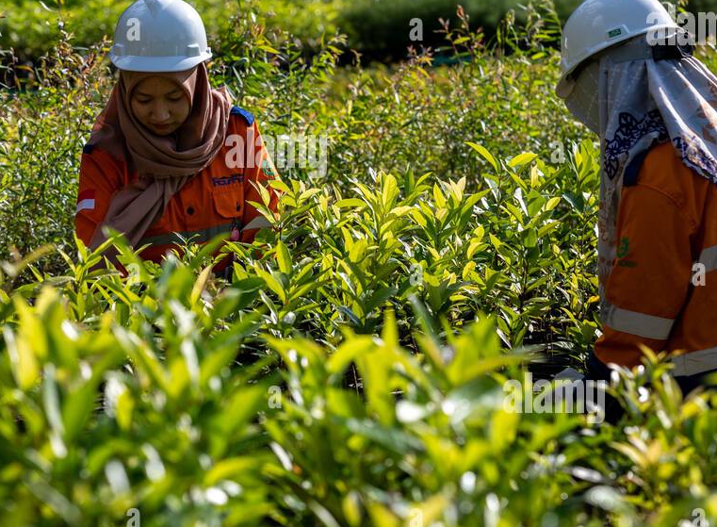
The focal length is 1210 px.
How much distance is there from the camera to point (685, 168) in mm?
2825

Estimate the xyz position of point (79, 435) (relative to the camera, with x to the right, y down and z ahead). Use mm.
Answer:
(-396, 244, 1704)

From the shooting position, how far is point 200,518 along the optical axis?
1488 millimetres

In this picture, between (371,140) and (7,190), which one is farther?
(371,140)

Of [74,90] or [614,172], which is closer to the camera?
[614,172]

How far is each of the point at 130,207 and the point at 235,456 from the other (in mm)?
2111

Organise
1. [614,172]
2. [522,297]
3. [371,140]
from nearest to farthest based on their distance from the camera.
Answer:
1. [614,172]
2. [522,297]
3. [371,140]

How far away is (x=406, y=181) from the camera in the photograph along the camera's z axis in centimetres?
373

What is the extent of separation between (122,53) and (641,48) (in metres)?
1.55

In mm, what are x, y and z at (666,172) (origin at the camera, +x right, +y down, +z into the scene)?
(711, -211, 2839)

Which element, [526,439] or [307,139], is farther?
[307,139]

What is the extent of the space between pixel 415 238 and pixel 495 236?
9.8 inches

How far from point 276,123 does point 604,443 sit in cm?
270

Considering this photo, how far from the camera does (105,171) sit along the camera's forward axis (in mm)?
3810

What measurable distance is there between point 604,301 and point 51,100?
9.24 feet

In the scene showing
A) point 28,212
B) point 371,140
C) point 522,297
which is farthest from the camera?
point 371,140

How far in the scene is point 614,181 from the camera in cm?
297

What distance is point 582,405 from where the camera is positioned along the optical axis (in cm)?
268

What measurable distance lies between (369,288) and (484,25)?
42.3 feet

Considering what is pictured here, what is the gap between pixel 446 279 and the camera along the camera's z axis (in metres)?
3.08

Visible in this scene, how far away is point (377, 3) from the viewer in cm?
1472

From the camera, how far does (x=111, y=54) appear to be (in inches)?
144

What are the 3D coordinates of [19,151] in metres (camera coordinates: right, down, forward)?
(-1.34, -0.44, 4.66)
